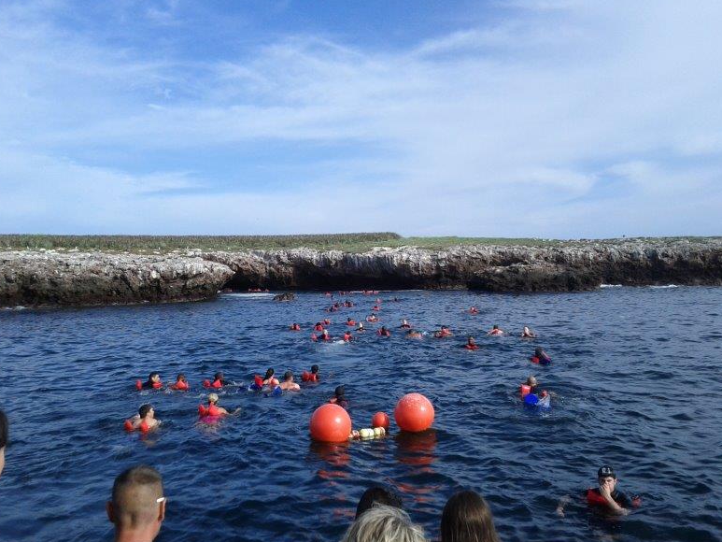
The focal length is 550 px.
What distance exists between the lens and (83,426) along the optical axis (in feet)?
50.2

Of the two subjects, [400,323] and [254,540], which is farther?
[400,323]

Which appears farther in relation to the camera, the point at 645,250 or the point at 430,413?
the point at 645,250

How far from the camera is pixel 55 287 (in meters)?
41.2

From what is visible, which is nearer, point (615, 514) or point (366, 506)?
point (366, 506)

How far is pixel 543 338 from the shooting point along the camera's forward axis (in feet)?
87.0

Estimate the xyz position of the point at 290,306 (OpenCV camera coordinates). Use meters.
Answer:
(-5.64, 2.79, 43.57)

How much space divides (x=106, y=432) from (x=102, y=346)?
13616mm

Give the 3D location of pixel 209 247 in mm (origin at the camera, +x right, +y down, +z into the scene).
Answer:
(-17967, -2814, 65152)

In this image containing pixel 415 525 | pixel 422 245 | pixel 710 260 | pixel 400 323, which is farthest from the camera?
pixel 422 245

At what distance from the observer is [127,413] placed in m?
16.5

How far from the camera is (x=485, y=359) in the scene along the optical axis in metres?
23.1

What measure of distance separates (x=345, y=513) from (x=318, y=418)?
357 centimetres

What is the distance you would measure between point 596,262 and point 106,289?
43824mm

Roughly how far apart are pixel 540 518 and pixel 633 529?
153cm

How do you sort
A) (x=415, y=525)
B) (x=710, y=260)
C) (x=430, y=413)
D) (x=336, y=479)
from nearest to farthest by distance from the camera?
1. (x=415, y=525)
2. (x=336, y=479)
3. (x=430, y=413)
4. (x=710, y=260)

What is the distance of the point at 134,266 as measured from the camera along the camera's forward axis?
143 ft

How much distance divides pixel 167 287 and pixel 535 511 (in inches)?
1554

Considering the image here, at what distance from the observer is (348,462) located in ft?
41.4

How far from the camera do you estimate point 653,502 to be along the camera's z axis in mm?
10350

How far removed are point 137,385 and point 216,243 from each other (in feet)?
180

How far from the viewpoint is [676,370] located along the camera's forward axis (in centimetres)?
1992

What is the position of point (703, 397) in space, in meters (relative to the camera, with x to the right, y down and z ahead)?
(10.33, 3.82, 16.56)
